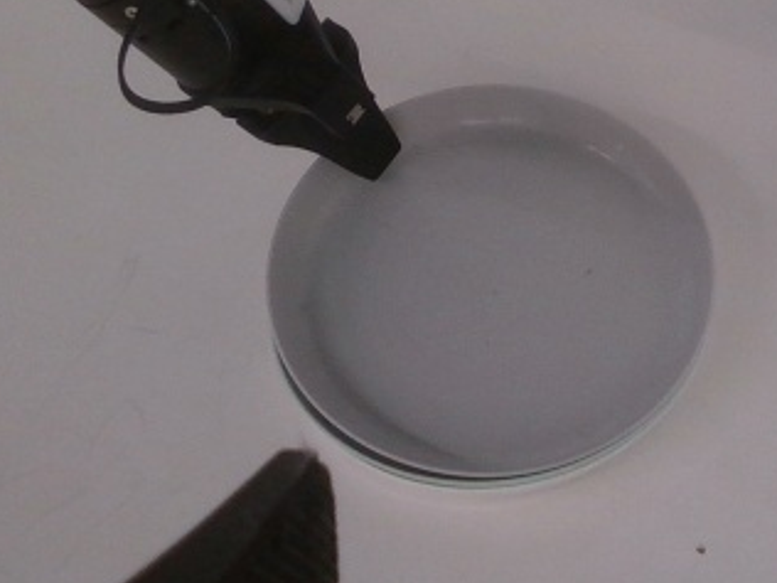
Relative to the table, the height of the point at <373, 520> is 0.0 centimeters.
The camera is 41.6 centimeters above the table.
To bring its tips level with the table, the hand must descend 30.4 centimeters.
